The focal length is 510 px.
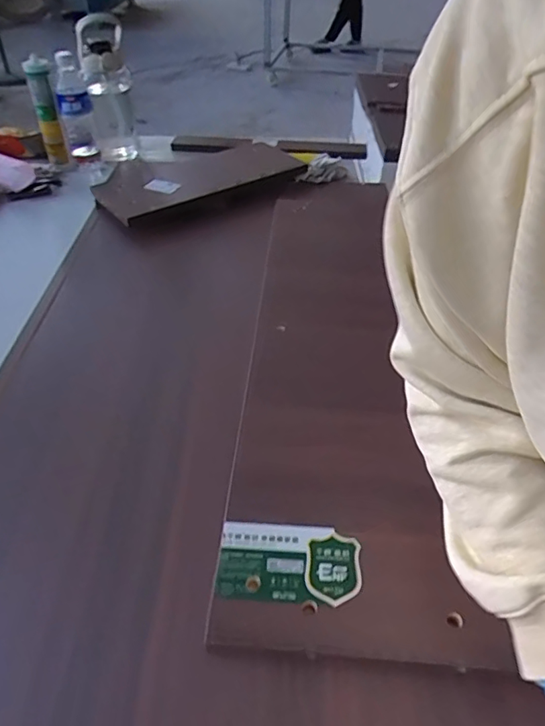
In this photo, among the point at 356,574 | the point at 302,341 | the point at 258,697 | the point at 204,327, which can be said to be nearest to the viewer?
the point at 258,697

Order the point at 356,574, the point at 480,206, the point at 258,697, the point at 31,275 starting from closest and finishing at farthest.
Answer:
the point at 480,206 < the point at 258,697 < the point at 356,574 < the point at 31,275

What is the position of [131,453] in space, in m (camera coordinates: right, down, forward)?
(-0.152, 0.097, 0.553)

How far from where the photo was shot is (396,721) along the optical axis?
37.6 cm

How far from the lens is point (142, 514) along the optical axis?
1.631 feet

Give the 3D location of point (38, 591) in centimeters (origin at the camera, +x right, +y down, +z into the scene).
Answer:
(-20.4, 19.9, 44.7)

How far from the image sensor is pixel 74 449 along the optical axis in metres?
0.554

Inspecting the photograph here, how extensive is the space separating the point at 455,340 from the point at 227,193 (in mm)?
778

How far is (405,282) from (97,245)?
760mm

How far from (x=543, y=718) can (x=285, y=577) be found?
0.210 m

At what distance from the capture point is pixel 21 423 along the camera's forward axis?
1.917 ft

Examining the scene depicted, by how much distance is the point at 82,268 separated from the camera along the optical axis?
2.957ft

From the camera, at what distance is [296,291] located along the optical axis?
774 mm

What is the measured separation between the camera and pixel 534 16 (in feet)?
0.540

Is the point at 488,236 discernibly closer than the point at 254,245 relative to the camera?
Yes

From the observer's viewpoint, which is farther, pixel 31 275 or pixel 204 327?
pixel 31 275

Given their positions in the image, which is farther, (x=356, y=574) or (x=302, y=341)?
(x=302, y=341)

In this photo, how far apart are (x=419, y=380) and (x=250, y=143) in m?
0.994

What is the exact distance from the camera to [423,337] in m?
0.328

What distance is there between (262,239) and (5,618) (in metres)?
0.850

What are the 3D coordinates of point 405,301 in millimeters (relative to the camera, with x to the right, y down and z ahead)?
(85, -39, 329)

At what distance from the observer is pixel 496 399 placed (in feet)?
1.117

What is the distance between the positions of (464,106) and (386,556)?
0.374 meters
